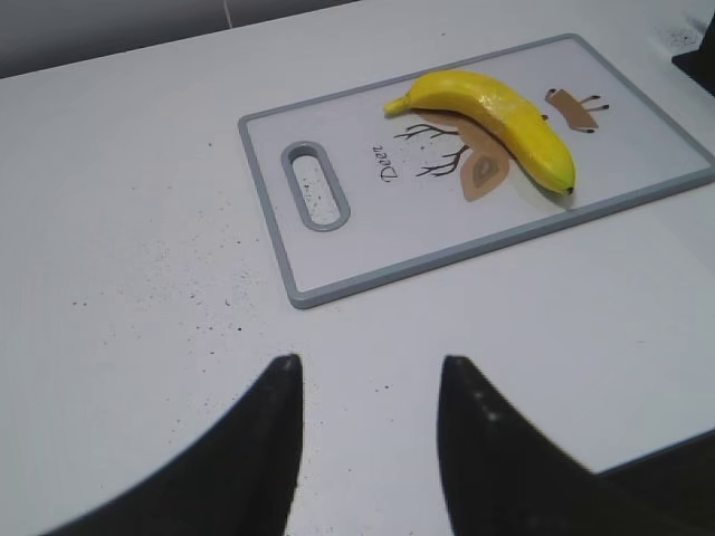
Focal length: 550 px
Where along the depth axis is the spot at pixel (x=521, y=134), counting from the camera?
Approximately 44.8 cm.

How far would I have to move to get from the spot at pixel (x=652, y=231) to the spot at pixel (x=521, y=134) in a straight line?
Approximately 12.5 cm.

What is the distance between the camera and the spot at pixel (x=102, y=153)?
Approximately 51.6 cm.

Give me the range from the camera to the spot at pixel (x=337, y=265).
Approximately 41.4 cm.

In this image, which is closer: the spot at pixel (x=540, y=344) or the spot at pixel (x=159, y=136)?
The spot at pixel (x=540, y=344).

